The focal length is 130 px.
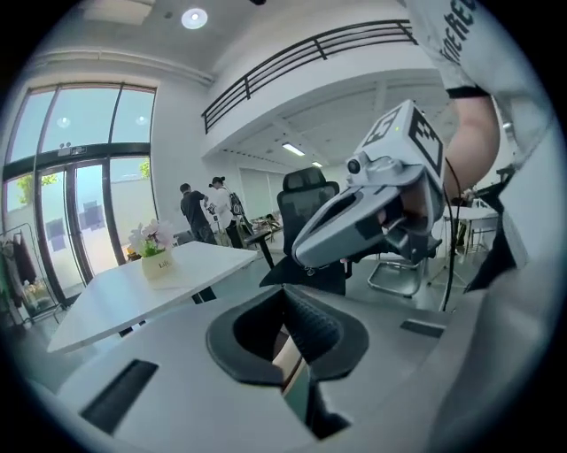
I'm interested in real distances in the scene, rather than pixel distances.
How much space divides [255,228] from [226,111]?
3.19 meters

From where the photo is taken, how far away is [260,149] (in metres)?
3.67

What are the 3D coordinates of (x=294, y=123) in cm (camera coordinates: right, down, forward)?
(29.9, -217.8, 247.0)

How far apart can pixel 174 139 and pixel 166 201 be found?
140.2 cm

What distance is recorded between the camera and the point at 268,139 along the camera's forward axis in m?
3.04

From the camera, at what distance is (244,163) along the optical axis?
12.767ft

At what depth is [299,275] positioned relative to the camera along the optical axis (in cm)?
81.3

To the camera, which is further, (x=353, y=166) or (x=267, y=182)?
(x=267, y=182)

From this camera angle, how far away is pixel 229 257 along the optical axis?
1.517ft

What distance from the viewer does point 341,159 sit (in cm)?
514.2

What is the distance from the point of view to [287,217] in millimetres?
1099

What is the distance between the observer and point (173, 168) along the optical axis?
7.290 ft

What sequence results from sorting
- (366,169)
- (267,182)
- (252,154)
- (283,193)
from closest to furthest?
(366,169) < (283,193) < (252,154) < (267,182)

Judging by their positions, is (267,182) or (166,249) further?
(267,182)

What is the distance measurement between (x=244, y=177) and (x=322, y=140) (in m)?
2.56

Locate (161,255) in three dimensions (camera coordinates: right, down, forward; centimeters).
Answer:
(-42.1, 11.1, 37.4)

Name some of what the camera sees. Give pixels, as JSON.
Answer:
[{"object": "table", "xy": [106, 306]}]

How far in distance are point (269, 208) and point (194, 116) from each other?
3.73m
